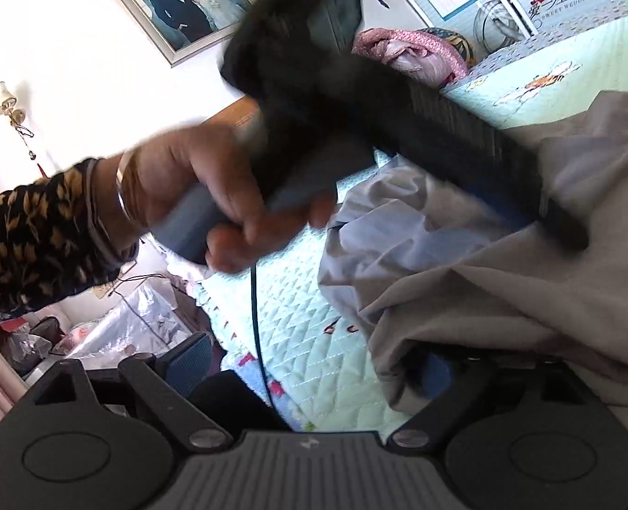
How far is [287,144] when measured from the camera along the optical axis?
0.508ft

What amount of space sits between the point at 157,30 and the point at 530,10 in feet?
7.694

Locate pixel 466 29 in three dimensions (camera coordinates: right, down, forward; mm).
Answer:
(1155, -1716, 2044)

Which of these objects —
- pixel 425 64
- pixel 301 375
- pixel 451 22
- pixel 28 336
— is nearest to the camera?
pixel 301 375

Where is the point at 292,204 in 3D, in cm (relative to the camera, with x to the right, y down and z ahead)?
(-1.1, -2.5, 17.2)

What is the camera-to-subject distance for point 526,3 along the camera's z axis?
1.515 m

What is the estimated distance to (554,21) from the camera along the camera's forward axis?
1459 millimetres

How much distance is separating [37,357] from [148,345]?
0.502 meters

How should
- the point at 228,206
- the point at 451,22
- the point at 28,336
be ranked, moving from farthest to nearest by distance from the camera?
1. the point at 451,22
2. the point at 28,336
3. the point at 228,206

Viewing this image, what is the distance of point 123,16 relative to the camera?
4.594ft

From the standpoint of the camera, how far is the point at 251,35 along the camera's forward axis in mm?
129

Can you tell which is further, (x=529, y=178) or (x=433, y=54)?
(x=433, y=54)

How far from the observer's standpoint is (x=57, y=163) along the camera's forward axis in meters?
1.334

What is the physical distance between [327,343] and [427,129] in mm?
159

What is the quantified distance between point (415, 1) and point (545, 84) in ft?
8.233

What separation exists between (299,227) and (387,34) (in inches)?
59.57

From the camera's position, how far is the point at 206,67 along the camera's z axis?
1.593m

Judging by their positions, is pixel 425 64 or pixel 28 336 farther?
pixel 425 64

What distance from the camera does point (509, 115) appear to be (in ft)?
1.307

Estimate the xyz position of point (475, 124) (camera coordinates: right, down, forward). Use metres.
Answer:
(0.060, -0.049, 0.112)

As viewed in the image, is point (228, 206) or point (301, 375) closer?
point (228, 206)

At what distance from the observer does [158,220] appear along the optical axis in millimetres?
197

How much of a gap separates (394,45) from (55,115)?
1.691 metres
